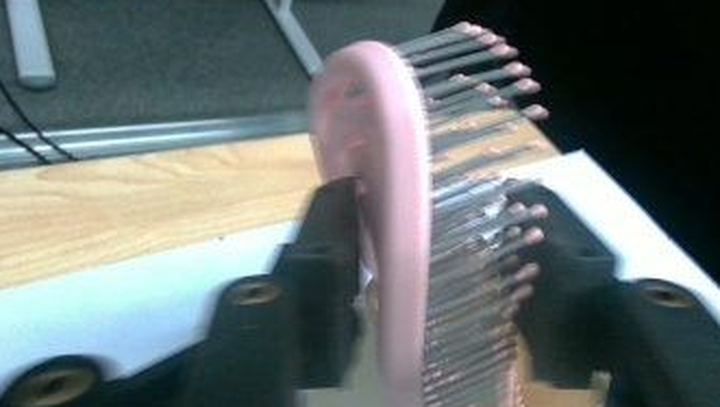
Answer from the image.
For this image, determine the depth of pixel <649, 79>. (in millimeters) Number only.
932
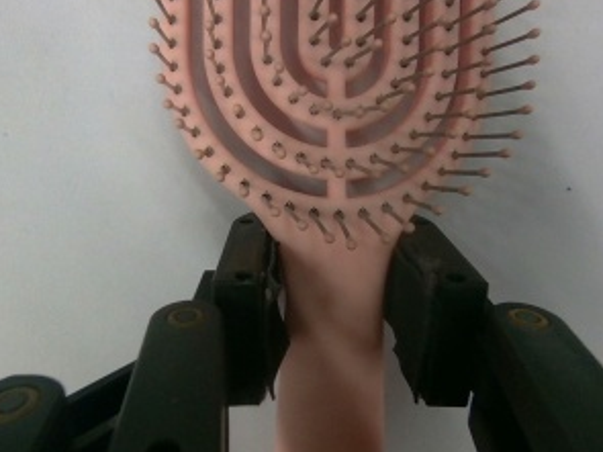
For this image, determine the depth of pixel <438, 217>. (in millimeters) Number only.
101
